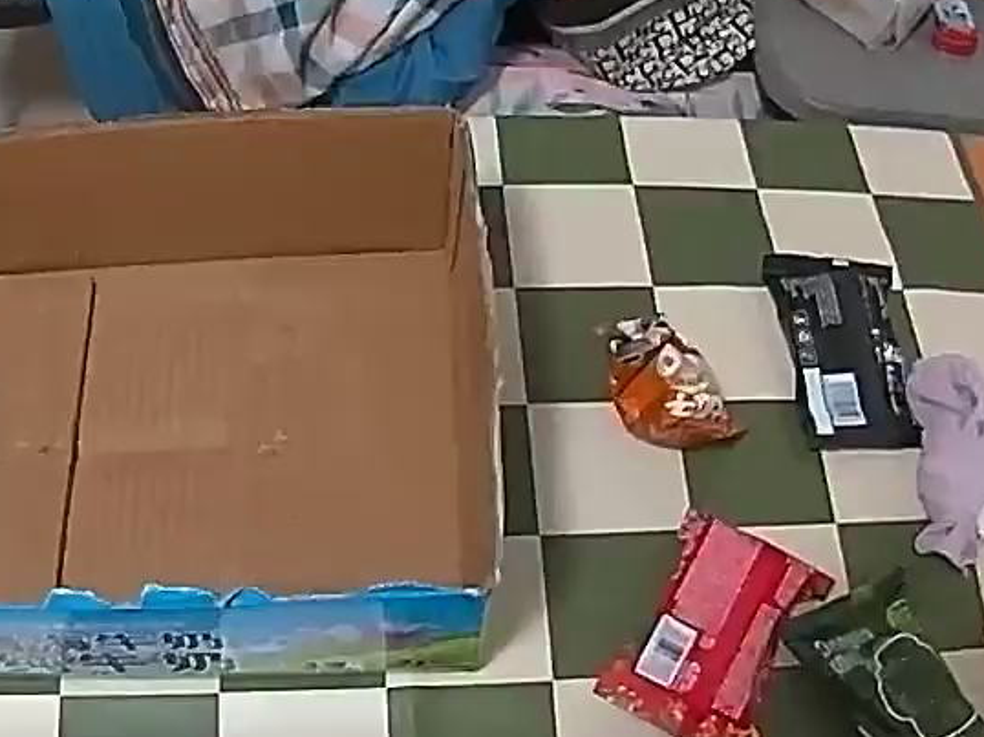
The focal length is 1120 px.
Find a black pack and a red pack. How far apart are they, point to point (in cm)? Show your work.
Black pack: at (842, 346), depth: about 57.9 cm
Red pack: at (708, 639), depth: about 50.1 cm
Difference in the image plane: about 17.8 cm
Depth difference = 57.9 - 50.1 = 7.8 cm
Total distance = sqrt(difference in the image plane^2 + depth difference^2) = sqrt(17.8^2 + 7.8^2) = 19.4 cm
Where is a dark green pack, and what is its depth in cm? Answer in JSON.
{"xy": [915, 703], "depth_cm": 47.9}
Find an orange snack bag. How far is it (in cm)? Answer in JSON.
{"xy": [672, 383], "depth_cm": 53.9}
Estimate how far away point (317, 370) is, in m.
0.57
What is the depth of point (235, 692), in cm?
51.5
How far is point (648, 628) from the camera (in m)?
0.53
